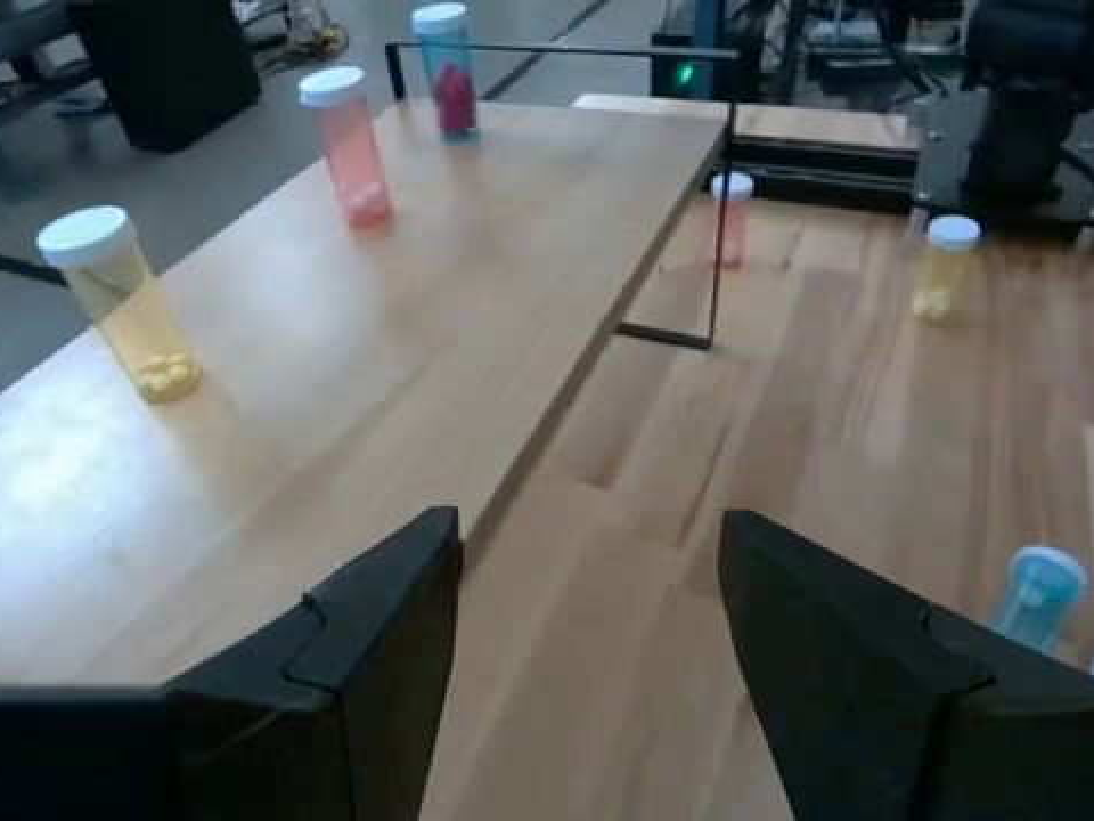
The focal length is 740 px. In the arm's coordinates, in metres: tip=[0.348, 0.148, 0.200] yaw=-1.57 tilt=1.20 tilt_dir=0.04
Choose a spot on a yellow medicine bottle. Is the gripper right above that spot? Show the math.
Yellow medicine bottle: pixel (87, 240)
Spot straight below the gripper: below the image
Offset right in the image: about -0.145 m
Offset up in the image: about 0.128 m
Image right, in the arm's axes = (cos(yaw), sin(yaw)) = (cos(-1.57), sin(-1.57)) = (0.001, -1.000)
Image up, in the arm's axes = (-sin(yaw), cos(yaw)) = (1.000, 0.001)
Move = offset right * image right + offset up * image up = -0.145 * (0.001, -1.000) + 0.128 * (1.000, 0.001) = (0.128, 0.145) m
Goal = tip + move = (0.348, 0.148) + (0.128, 0.145) = (0.476, 0.293) m
Length of the move = sqrt(0.128^2 + 0.145^2) = 0.193 m
Lined up (within 0.02 m)? 0.193 >= 0.02, so no
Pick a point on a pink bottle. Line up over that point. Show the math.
Pink bottle: pixel (331, 90)
Spot straight below the gripper: below the image
Offset right in the image: about -0.095 m
Offset up in the image: about 0.242 m
Image right, in the arm's axes = (cos(yaw), sin(yaw)) = (cos(-1.57), sin(-1.57)) = (0.001, -1.000)
Image up, in the arm's axes = (-sin(yaw), cos(yaw)) = (1.000, 0.001)
Move = offset right * image right + offset up * image up = -0.095 * (0.001, -1.000) + 0.242 * (1.000, 0.001) = (0.242, 0.095) m
Goal = tip + move = (0.348, 0.148) + (0.242, 0.095) = (0.590, 0.243) m
Length of the move = sqrt(0.242^2 + 0.095^2) = 0.260 m
Lined up before the move (within 0.02 m)? 0.260 >= 0.02, so no
